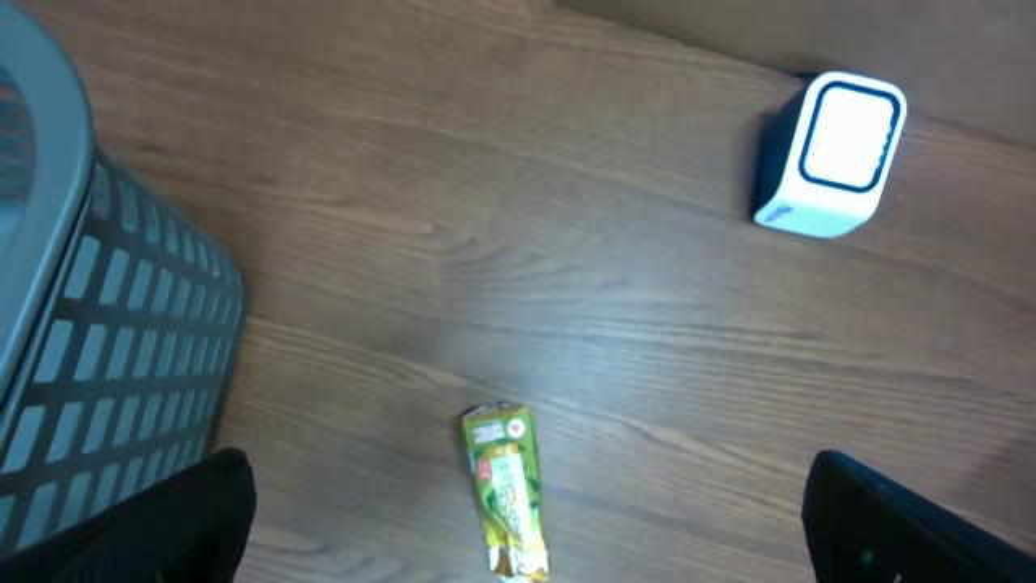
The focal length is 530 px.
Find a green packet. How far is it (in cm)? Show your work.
Location: (494, 423)
Edge pixels: (478, 500), (540, 487)
Size in pixels = sqrt((540 - 478)^2 + (500 - 487)^2) = 63 px
Real size: about 4.9 cm
Depth = focal length * real size / size in pixels = 530 * 4.9 / 63 = 41.2 cm
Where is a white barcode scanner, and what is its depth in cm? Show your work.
Location: (836, 128)
Edge pixels: (801, 233), (850, 74)
Size in pixels = sqrt((850 - 801)^2 + (233 - 74)^2) = 166 px
Real size: about 13.9 cm
Depth = focal length * real size / size in pixels = 530 * 13.9 / 166 = 44.4 cm
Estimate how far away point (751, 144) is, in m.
0.52
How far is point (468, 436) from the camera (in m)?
0.42
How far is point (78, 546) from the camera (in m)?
0.06
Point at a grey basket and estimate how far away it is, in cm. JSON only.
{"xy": [123, 290], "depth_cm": 25.2}
